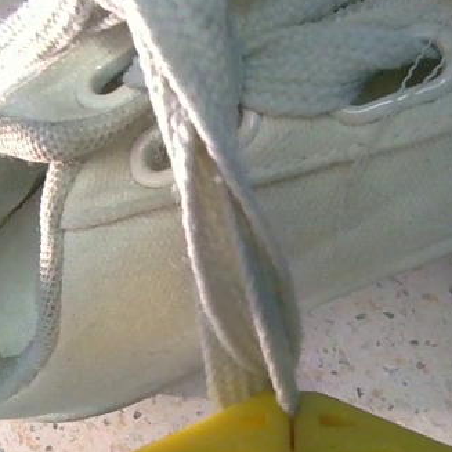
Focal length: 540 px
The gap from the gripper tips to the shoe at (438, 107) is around 6cm.
